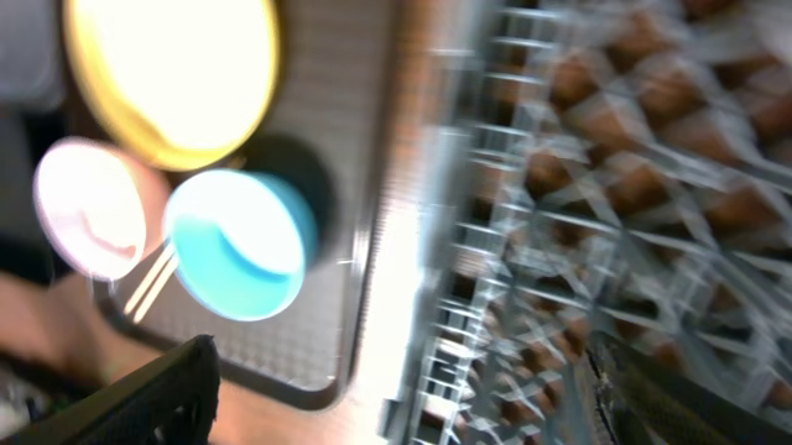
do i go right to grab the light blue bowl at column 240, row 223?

No

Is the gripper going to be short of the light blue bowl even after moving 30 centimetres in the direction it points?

No

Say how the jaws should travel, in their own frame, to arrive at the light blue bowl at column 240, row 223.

Left by 13.5 centimetres / down by 7.7 centimetres / forward by 24.7 centimetres

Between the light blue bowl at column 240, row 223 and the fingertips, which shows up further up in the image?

The light blue bowl at column 240, row 223

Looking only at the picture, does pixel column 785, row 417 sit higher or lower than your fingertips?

Lower

